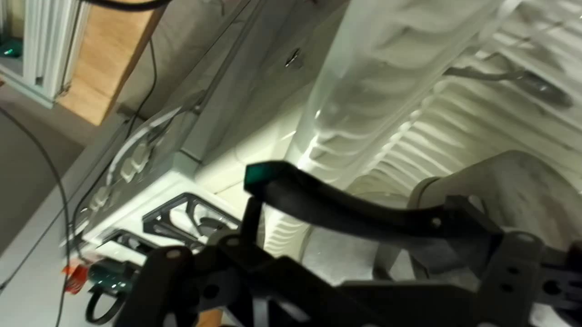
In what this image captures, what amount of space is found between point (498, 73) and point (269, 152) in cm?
23.0

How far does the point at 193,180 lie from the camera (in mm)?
508

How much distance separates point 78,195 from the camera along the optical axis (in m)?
1.70

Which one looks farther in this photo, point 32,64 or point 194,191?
point 194,191

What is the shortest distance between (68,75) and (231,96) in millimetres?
241

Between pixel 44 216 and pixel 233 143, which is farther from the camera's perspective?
pixel 44 216

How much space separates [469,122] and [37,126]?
120.69 inches

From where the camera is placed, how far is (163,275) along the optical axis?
0.10m

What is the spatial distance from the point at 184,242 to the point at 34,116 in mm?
2516

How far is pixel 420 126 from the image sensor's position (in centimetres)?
28.0

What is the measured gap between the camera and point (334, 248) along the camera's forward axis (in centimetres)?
28.5

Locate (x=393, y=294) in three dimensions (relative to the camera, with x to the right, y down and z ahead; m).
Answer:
(0.027, 0.035, 0.090)

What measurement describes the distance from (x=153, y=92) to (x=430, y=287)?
1.74 metres

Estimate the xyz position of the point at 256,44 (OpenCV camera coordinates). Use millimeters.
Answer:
(-73, -240, 661)

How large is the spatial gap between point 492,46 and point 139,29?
32.6 centimetres

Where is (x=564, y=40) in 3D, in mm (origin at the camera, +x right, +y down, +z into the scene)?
(161, -74, 198)

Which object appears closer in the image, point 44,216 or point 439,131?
point 439,131

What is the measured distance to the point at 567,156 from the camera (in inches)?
10.28

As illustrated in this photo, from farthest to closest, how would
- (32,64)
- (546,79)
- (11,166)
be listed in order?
(11,166)
(32,64)
(546,79)

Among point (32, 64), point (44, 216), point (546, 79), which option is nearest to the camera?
point (546, 79)

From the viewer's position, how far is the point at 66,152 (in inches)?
98.78

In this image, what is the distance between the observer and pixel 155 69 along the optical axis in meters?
1.53

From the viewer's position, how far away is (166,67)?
1.51m
